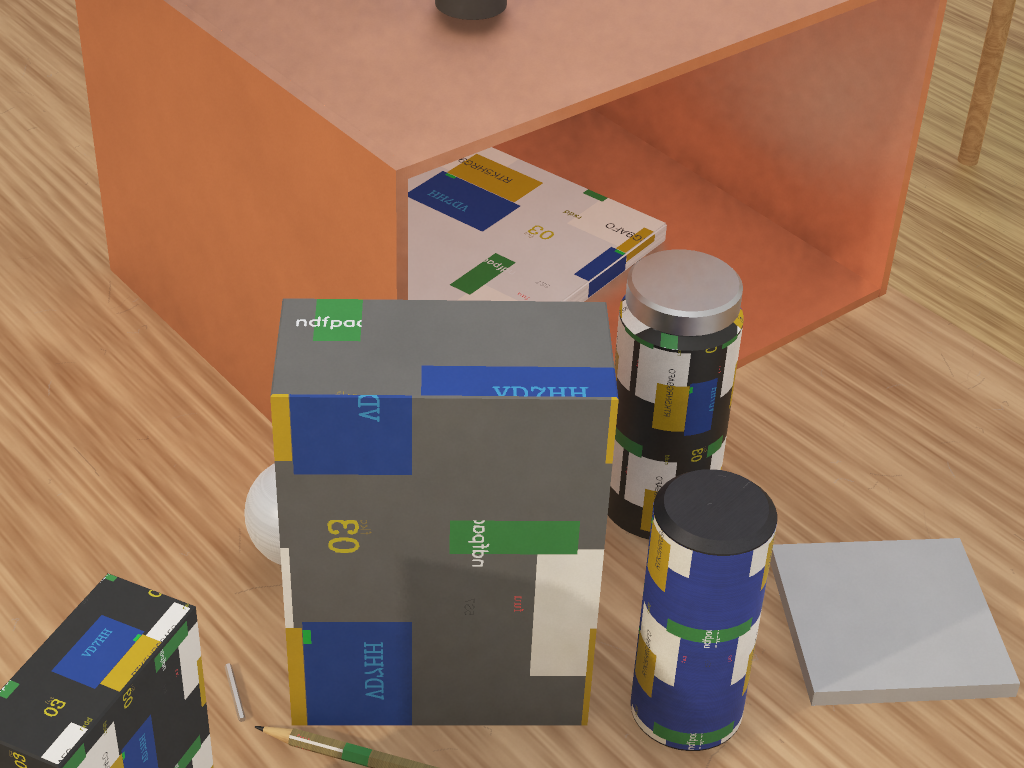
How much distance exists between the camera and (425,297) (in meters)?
1.046

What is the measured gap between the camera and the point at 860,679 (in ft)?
2.727

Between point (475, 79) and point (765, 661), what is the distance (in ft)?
1.039

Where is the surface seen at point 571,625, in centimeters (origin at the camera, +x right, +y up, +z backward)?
(2.6, -10.7, -77.2)

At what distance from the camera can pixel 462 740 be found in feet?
2.644

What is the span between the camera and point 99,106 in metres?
1.006

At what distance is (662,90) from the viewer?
1.189 meters

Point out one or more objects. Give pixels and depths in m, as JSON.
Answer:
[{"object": "box", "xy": [442, 507], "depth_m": 0.725}, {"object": "tile", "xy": [890, 622], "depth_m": 0.862}]

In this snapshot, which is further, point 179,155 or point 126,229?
point 126,229

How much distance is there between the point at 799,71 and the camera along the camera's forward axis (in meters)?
1.078

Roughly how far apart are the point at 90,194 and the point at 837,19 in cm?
49.9

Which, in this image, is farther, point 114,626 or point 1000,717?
point 1000,717

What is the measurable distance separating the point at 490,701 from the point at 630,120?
550mm

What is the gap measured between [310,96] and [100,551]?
263mm

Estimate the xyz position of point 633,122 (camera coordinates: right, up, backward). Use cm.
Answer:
(8.6, 18.5, -122.7)

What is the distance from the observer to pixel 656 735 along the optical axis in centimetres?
80.2

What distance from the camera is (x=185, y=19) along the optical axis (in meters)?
0.875

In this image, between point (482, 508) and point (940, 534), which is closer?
point (482, 508)
